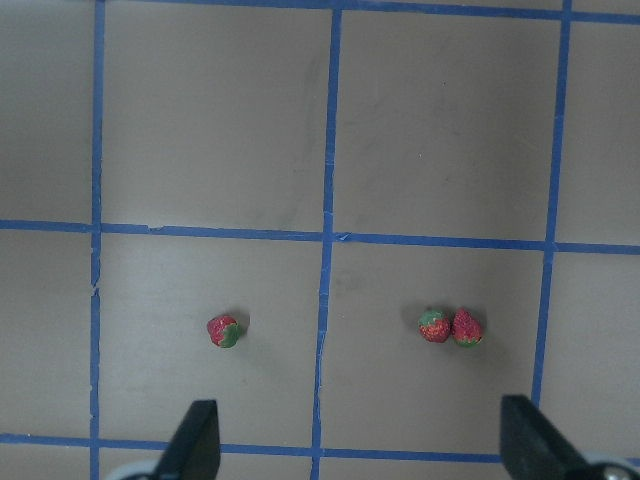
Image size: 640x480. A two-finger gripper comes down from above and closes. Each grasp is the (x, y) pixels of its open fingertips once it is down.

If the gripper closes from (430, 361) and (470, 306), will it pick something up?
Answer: No

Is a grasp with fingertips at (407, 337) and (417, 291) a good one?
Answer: No

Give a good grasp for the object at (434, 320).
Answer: [[413, 338], [450, 306]]

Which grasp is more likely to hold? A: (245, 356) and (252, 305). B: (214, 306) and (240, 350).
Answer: B

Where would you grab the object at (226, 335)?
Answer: [[202, 313], [246, 344]]

